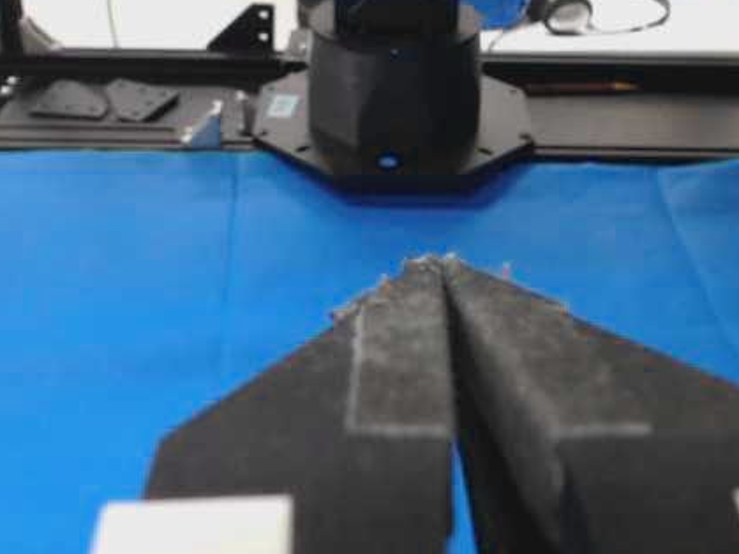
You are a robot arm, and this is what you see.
Query: Which has the larger distance to the camera, pixel 648,473 or pixel 16,143?
Result: pixel 16,143
Query: What distance is pixel 715,489 from the camera at? Report lengths in millimetres.
Result: about 81 mm
Query: So is pixel 131,180 further from the camera than 300 mm, would you say? Answer yes or no.
Result: yes
Query: Find the distance between pixel 187,380 and the camera. Report lengths in millimetres.
Result: about 522 mm
